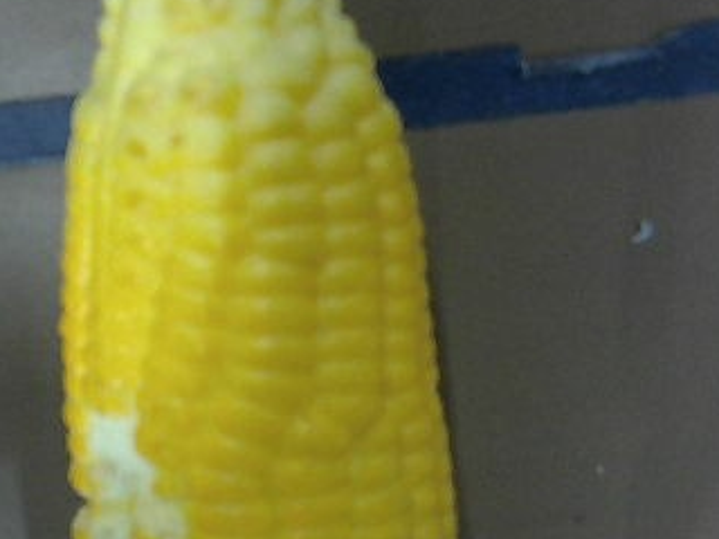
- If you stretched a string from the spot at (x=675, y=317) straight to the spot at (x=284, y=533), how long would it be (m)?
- 0.075 m
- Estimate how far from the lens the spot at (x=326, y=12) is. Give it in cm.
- 11.6 cm
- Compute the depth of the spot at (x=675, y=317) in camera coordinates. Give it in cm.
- 15.9 cm
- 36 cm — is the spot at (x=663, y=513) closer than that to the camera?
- yes
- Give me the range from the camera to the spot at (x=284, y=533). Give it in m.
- 0.111 m
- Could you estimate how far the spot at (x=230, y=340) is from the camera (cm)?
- 10.8 cm
